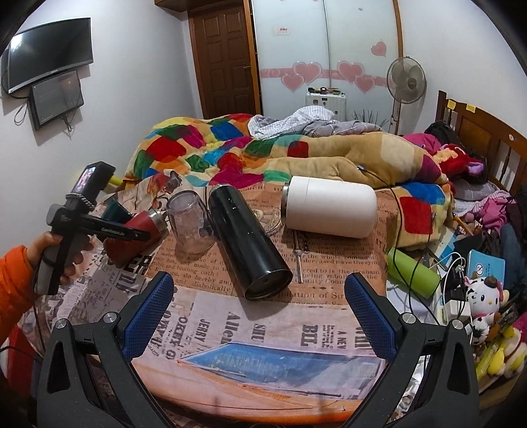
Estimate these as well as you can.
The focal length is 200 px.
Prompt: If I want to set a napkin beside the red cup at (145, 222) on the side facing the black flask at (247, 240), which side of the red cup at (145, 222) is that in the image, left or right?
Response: Right.

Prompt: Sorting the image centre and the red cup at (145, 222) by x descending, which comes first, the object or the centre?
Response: The centre.

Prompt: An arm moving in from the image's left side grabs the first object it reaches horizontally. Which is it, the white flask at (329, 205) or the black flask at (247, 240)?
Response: The black flask.

